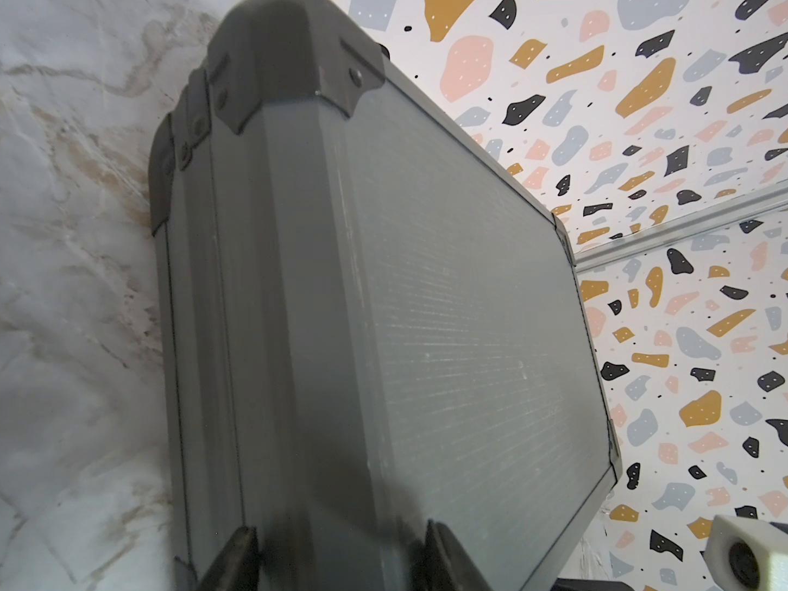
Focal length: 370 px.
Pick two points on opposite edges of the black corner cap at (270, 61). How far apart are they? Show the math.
Real size ~ 5.5 cm
Edges: (207, 71), (378, 45)
Size in the image = sqrt((378 - 207)**2 + (71 - 45)**2) = 173 px
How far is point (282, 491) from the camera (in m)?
0.078
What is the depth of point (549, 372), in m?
0.197
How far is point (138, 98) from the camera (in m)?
0.168
